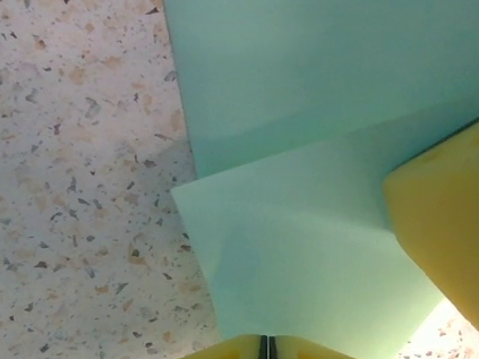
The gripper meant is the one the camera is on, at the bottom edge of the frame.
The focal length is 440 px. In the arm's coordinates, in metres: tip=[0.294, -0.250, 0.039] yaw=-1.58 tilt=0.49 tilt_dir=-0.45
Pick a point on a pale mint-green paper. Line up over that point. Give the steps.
Pale mint-green paper: pixel (301, 257)
Spot straight below the gripper: (246, 315)
Gap right in the image ≈ 0.015 m
Gap up in the image ≈ 0.015 m
Image right, in the arm's axes = (cos(yaw), sin(yaw)) = (cos(-1.58), sin(-1.58)) = (-0.009, -1.000)
Image up, in the arm's axes = (-sin(yaw), cos(yaw)) = (1.000, -0.009)
Move = gap right * image right + gap up * image up = 0.015 * (-0.009, -1.000) + 0.015 * (1.000, -0.009) = (0.015, -0.015) m
Target = tip + move = (0.294, -0.250) + (0.015, -0.015) = (0.309, -0.265) m
Length of the move = sqrt(0.015^2 + (-0.015)^2) = 0.021 m
Lined up before the move (within 0.02 m)? 0.021 >= 0.02, so no
